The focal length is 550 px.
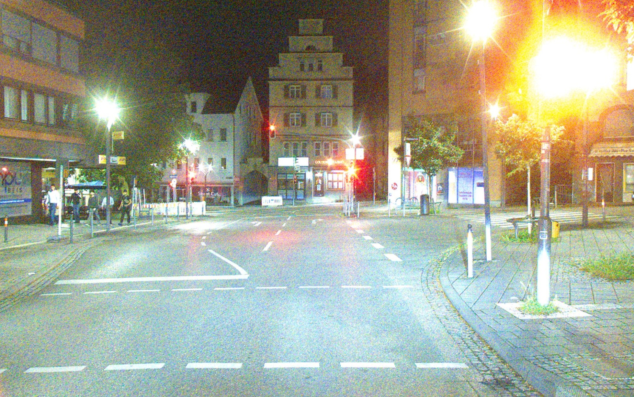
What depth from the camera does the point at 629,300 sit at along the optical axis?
7.39 m

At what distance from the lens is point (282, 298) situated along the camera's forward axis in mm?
8278

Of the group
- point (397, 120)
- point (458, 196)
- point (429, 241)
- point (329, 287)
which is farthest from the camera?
point (397, 120)

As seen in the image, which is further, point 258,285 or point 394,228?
point 394,228

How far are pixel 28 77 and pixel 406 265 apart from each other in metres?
21.7

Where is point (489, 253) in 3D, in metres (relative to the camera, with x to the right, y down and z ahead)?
(3.63, 1.09, 11.66)

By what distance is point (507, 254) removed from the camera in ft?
40.9

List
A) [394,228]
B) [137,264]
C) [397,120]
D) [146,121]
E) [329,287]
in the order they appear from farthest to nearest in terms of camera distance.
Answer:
1. [397,120]
2. [146,121]
3. [394,228]
4. [137,264]
5. [329,287]

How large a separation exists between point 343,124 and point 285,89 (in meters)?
7.56

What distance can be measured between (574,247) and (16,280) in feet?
39.5

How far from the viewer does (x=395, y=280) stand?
983cm

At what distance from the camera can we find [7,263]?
13.2m

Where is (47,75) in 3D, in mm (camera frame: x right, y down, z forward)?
(-13117, -5693, 27090)

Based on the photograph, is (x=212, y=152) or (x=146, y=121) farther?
(x=212, y=152)

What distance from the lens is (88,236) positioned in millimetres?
21542

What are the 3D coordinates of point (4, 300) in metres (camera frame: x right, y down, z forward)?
(-4.87, 1.51, 8.69)

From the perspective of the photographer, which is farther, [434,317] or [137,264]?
[137,264]

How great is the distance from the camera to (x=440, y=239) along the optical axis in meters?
17.0

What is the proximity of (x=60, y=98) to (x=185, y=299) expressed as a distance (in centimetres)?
2406

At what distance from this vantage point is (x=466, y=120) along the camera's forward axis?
36299mm

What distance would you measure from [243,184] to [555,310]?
5787 centimetres

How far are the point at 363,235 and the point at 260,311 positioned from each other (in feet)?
43.7

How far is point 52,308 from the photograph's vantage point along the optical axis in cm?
800
